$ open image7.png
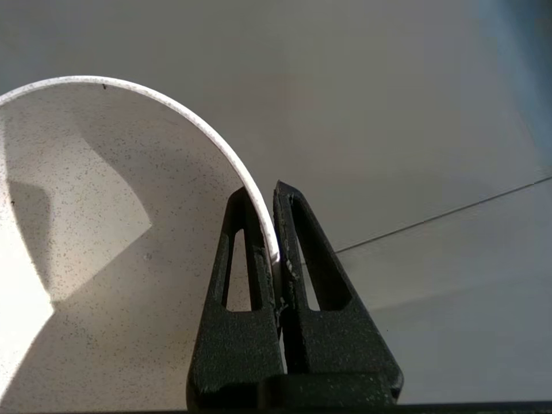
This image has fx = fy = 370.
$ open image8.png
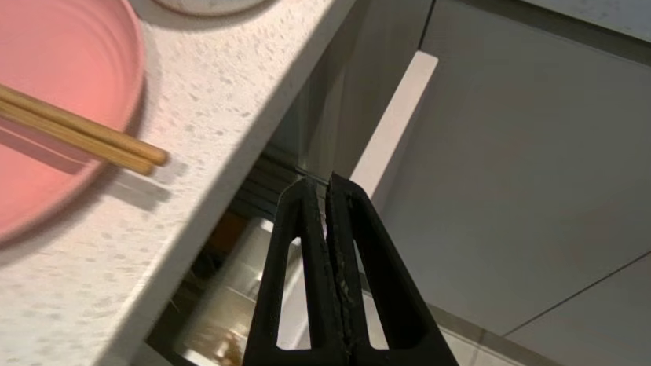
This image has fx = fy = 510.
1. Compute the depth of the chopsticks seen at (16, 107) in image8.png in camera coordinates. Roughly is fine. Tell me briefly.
About 0.26 m.
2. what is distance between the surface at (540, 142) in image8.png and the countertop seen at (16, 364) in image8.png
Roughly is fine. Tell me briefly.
0.50 m
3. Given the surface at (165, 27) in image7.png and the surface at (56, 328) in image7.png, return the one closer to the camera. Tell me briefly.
Looks like the surface at (56, 328) in image7.png.
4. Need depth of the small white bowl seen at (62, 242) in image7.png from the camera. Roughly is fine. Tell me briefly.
Depth: 0.17 m.
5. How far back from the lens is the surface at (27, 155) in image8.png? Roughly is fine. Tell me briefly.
It's about 0.27 m away.
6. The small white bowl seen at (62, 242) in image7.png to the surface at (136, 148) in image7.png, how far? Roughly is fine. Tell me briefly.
approx 0.06 m
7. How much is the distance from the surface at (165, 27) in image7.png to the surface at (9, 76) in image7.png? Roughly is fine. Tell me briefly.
That's roughly 0.14 m.
